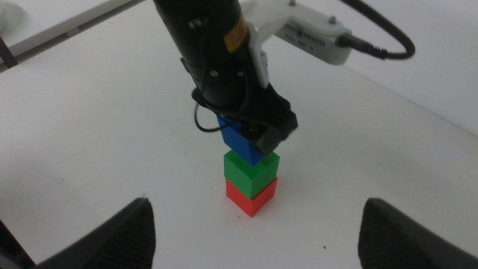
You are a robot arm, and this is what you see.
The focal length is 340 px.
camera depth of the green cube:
15.8 inches
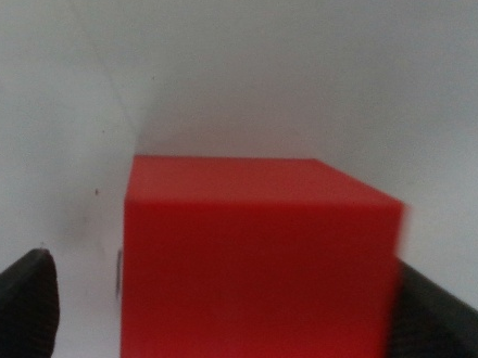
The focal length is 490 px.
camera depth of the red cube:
3.7 inches
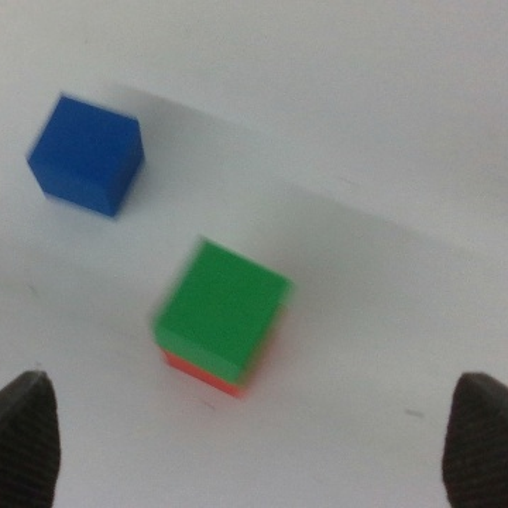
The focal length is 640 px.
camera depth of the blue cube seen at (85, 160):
14.4 inches
